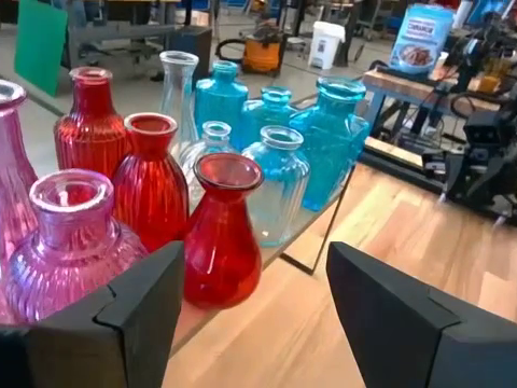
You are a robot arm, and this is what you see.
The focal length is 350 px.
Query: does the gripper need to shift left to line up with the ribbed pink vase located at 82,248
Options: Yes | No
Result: Yes
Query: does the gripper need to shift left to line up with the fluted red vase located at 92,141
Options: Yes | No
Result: Yes
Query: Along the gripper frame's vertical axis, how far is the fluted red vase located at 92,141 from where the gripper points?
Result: 0.7 cm up
